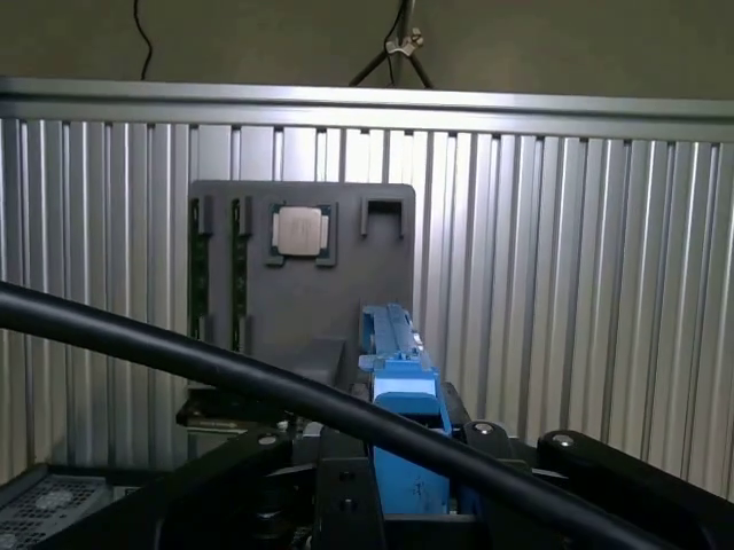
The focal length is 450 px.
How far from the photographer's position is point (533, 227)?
16.46 inches

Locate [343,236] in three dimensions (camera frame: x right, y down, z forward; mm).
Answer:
(-21, -39, 407)

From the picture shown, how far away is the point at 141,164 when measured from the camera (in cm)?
41.4

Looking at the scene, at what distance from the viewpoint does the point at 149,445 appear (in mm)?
434

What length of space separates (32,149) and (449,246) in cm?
39.7

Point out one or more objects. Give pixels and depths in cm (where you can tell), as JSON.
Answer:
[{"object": "grey holder", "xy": [301, 275], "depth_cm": 41.2}, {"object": "black cable", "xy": [229, 367]}]

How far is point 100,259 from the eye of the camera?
423 millimetres

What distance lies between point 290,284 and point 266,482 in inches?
12.67

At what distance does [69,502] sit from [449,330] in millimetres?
371

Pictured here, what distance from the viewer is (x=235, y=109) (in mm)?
410

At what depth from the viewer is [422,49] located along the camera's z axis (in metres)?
1.226

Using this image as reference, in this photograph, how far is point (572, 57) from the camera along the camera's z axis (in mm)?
1233

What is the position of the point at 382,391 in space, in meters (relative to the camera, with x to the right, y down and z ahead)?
(0.004, 0.030, 0.122)

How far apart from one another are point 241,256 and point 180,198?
0.083 m

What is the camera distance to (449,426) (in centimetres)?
11.8

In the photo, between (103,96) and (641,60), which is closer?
(103,96)

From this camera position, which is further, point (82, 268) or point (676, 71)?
point (676, 71)

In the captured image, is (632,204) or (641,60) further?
(641,60)
